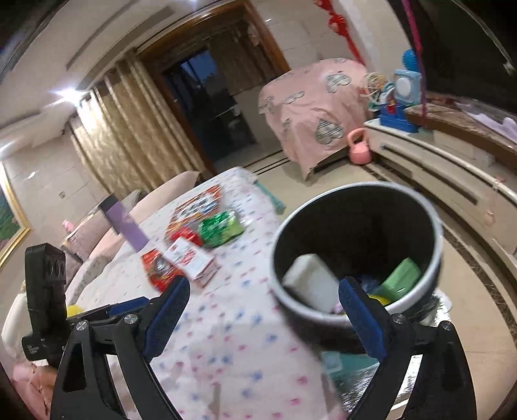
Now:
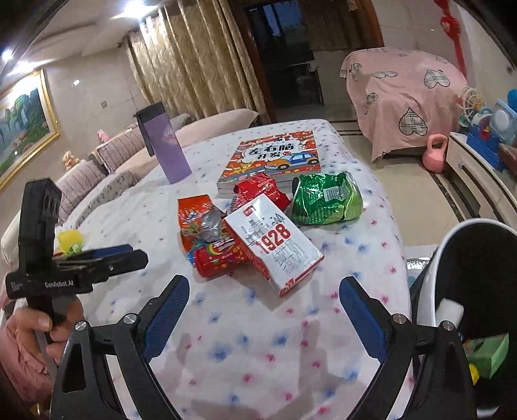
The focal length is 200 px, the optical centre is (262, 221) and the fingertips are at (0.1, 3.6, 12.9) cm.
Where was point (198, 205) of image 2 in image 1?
[151, 256]
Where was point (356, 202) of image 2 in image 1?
[236, 223]
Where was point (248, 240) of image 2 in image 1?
[175, 262]
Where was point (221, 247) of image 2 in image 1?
[168, 273]
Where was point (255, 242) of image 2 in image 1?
[178, 262]
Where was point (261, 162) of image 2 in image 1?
[186, 219]
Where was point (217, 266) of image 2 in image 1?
[167, 283]
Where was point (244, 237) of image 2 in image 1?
[173, 262]
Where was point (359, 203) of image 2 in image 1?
[239, 223]
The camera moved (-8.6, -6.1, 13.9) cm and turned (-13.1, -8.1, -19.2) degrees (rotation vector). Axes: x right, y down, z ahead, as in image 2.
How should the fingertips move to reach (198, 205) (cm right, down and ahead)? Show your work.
Same point in image 1: (151, 256)
Lens distortion: large, but it has little effect on this depth
Without the rotation = (151, 256) rotated by (13.1, 8.1, 19.2) degrees = (187, 178)
Parallax in y = 178 − 205 = -27 px
Pixels from centre = 178 − 221 = -43 px
Depth = (focal length × move down − pixels from centre × move ahead) / parallax = (200 × (-6.1) − (-43) × 13.9) / (-27) = (-1220 − (-597.7)) / (-27) = -622.3 / (-27) = 23.0 cm
Right of the camera ≈ -7.7 cm
Down from the camera ≈ -1.9 cm
From the fingertips = (right, down, depth) − fingertips = (-7.7, -1.9, 23.0) − (0.1, 3.6, 12.9) = (-7.8, -5.5, 10.1) cm
Would closing now pinch that exact spot? no
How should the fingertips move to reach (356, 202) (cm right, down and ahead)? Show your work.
Same point in image 1: (236, 223)
Lens distortion: too large to triangulate
Depth ≈ 19.4 cm
Right of the camera ≈ 9.9 cm
Down from the camera ≈ -2.1 cm
From the fingertips = (right, down, depth) − fingertips = (9.9, -2.1, 19.4) − (0.1, 3.6, 12.9) = (9.8, -5.7, 6.5) cm
Would closing now pinch that exact spot? no
